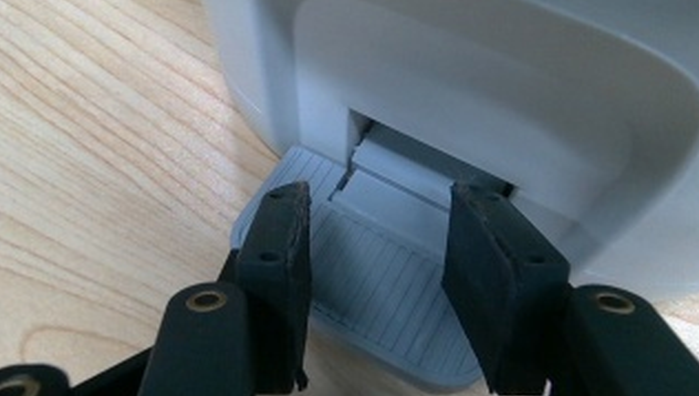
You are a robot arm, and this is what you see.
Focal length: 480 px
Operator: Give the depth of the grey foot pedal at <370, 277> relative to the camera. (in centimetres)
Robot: 11.0
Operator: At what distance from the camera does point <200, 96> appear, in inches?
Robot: 6.0
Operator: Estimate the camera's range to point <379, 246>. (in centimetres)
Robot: 11.3
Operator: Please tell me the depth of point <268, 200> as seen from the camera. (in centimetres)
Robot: 9.0
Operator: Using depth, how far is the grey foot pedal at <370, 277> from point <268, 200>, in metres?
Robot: 0.033
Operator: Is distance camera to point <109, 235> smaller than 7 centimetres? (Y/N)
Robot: N
